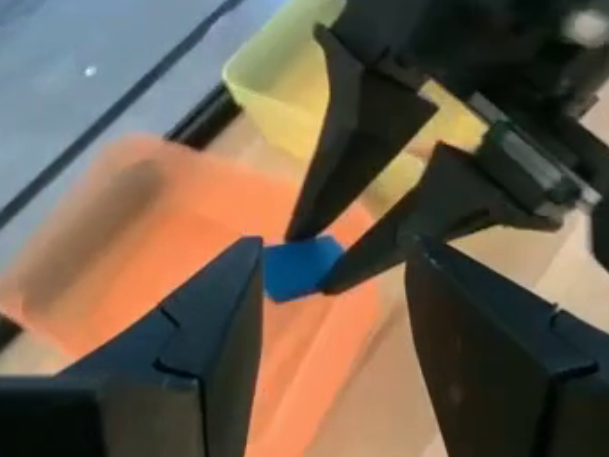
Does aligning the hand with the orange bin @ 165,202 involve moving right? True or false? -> False.
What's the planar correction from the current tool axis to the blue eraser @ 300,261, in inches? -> It's 0.1 in to the left and 1.9 in down in the gripper's frame.
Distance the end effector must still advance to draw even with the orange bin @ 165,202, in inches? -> The orange bin @ 165,202: 11.1 in.
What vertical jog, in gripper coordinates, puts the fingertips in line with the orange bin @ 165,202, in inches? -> The up/down move of the end effector in its own frame that lines it up with the orange bin @ 165,202 is 4.1 in down.
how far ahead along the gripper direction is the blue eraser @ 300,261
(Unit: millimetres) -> Looks like 94 mm.
